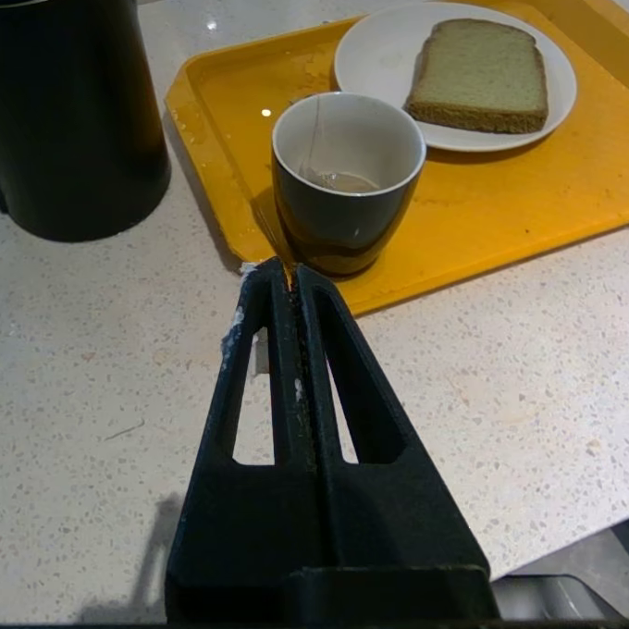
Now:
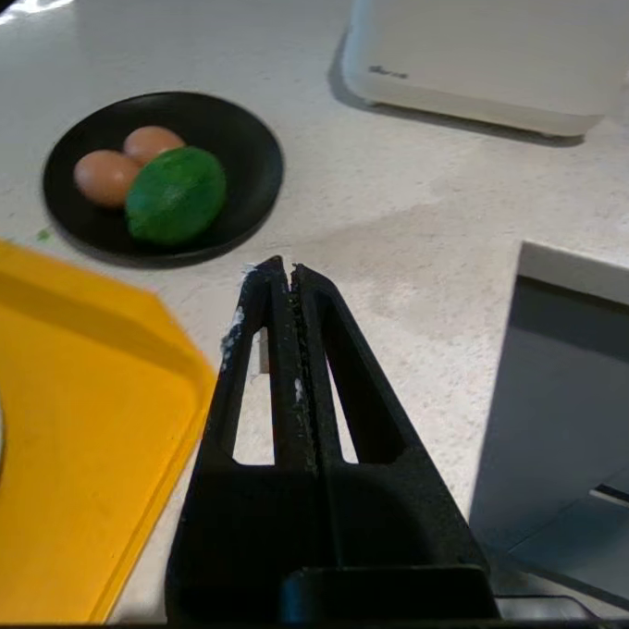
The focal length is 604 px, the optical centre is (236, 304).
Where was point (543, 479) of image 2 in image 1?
hidden
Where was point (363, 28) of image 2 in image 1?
out of view
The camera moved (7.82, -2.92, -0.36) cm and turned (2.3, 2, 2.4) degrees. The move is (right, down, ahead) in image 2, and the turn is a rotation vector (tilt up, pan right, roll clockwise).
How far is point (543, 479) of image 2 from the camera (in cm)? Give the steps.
Same point in image 1: hidden, so can't triangulate
Depth ≈ 79.2 cm
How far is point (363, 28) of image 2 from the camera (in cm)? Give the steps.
Same point in image 1: out of view, so can't triangulate
Depth ≈ 49.2 cm
